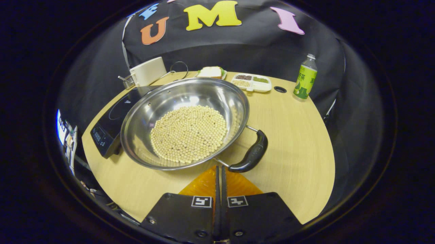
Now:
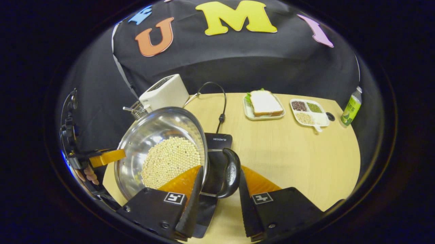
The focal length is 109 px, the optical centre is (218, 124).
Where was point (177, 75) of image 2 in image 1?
[160, 57]
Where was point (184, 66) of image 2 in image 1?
[168, 52]
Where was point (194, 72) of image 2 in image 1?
[174, 56]
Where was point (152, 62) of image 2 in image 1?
[148, 48]
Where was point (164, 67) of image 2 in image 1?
[155, 53]
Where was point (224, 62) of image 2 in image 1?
[195, 49]
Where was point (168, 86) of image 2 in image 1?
[151, 64]
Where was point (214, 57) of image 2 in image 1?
[189, 45]
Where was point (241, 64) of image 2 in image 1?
[208, 50]
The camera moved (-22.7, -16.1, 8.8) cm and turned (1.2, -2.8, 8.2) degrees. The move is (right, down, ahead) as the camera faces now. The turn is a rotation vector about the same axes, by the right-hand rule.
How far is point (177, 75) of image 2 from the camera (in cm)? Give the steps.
Same point in image 1: (160, 57)
Lens distortion: too large to triangulate
Depth by eye: about 44.2 cm
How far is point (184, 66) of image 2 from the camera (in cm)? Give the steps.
Same point in image 1: (168, 52)
Lens distortion: too large to triangulate
Depth by eye: about 51.0 cm
